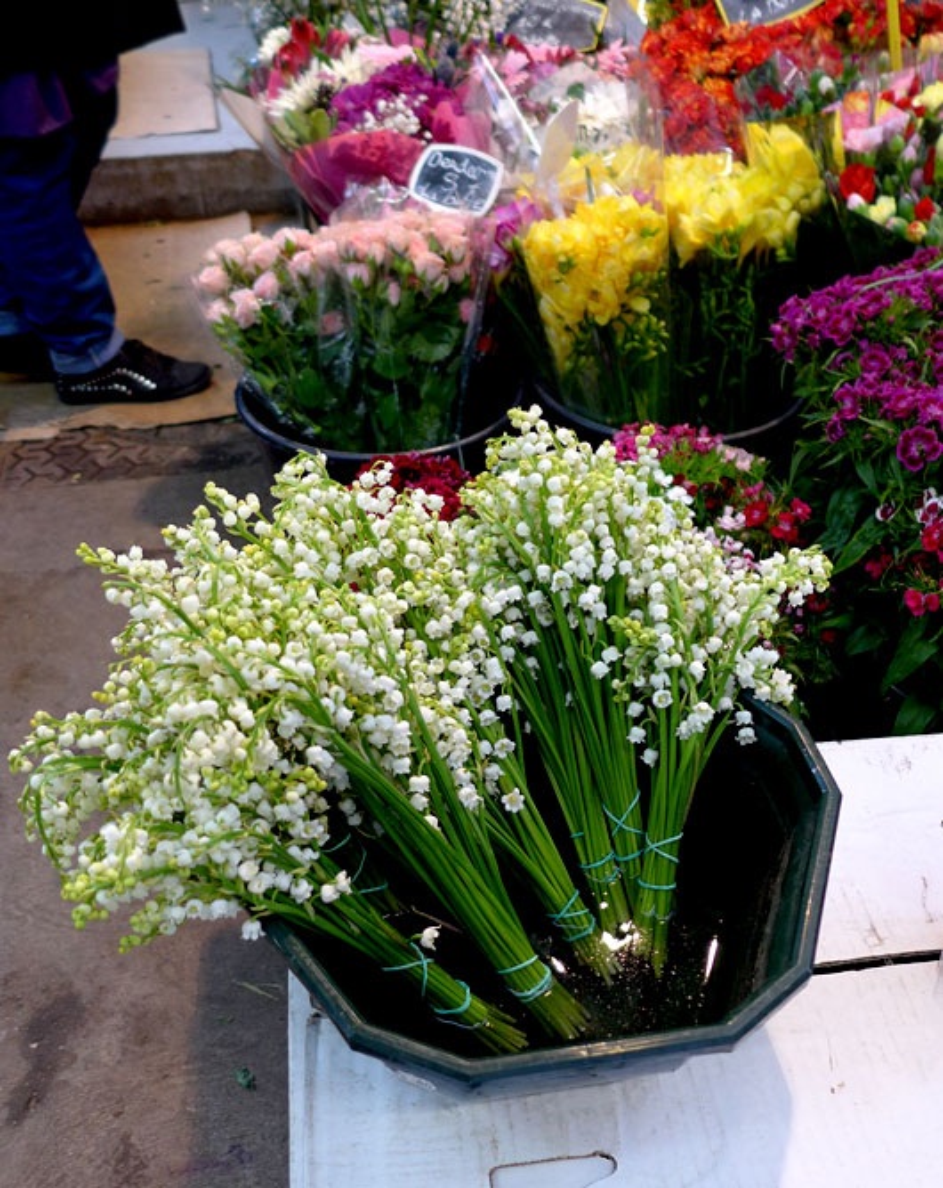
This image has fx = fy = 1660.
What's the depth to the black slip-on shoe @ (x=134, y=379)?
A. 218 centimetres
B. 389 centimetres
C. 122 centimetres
A
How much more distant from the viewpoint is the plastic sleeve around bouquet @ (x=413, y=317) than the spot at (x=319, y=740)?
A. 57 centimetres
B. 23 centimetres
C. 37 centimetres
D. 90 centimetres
A
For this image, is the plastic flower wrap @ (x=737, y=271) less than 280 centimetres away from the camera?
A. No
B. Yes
B
